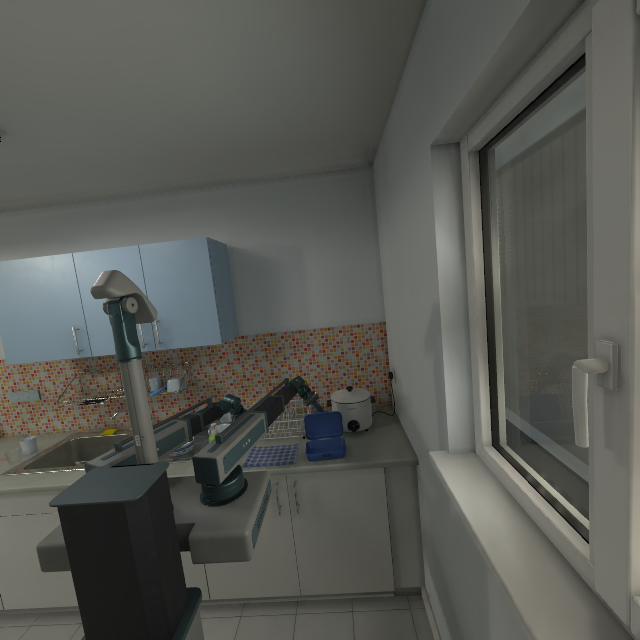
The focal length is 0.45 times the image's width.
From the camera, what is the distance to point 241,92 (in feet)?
3.613

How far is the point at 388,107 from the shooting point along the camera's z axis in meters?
1.298

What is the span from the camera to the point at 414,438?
1507mm

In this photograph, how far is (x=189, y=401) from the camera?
7.109ft

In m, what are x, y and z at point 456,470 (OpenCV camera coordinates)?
(0.413, 0.455, 0.916)

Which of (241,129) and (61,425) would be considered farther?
(61,425)

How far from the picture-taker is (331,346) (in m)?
2.074

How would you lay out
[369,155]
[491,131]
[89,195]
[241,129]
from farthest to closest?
[89,195]
[369,155]
[241,129]
[491,131]

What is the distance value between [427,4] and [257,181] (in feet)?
4.460

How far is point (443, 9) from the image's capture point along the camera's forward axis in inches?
28.26

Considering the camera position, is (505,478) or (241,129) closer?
(505,478)

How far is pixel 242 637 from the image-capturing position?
154.1 centimetres

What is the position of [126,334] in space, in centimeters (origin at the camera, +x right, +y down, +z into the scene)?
(-52.1, 3.9, 81.6)

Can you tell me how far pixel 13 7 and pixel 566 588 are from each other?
1.707 meters

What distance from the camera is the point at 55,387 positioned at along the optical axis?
2201mm

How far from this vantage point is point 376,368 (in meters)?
2.077

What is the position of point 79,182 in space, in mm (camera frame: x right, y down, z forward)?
(-1367, -781, 1722)

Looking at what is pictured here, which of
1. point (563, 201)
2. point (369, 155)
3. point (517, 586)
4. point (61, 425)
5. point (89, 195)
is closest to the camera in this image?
point (517, 586)

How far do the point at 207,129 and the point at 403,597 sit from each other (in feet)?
8.356

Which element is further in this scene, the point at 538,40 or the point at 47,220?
the point at 47,220

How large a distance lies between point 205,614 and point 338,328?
178.3 cm

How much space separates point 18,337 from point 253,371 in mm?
1409

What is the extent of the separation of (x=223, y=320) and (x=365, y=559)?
151.3cm
